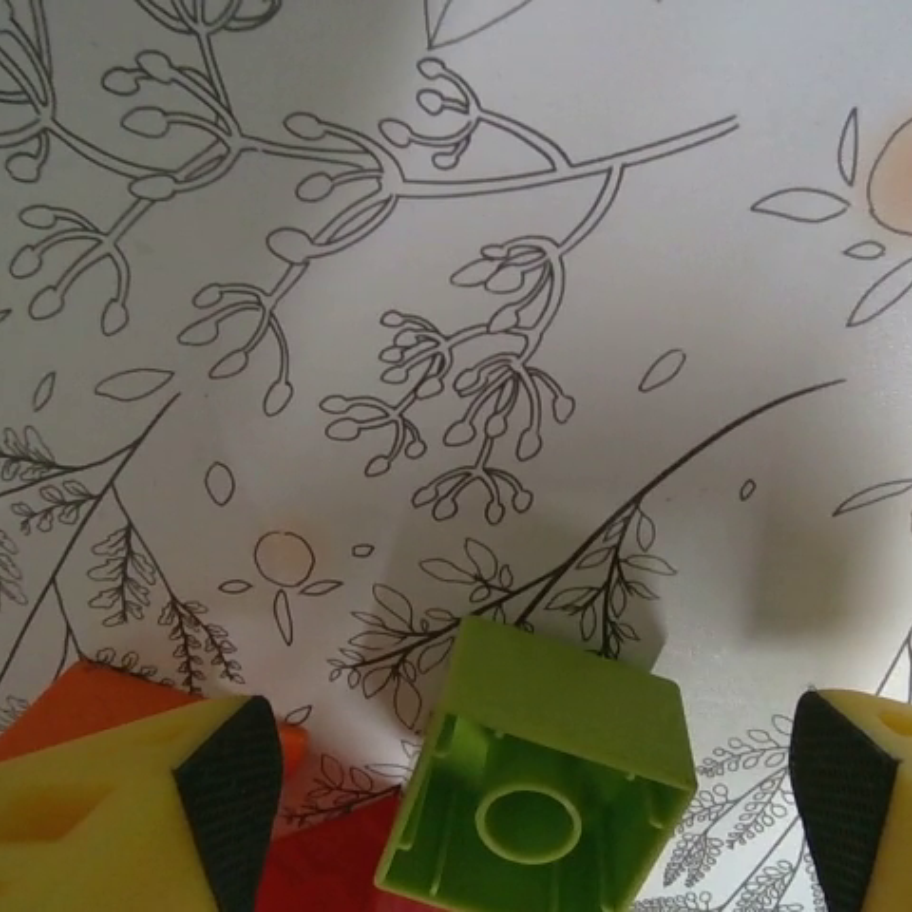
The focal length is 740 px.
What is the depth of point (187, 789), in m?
0.071
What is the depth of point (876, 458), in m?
0.093
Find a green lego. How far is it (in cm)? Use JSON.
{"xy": [548, 797], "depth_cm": 9.6}
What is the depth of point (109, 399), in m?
0.099
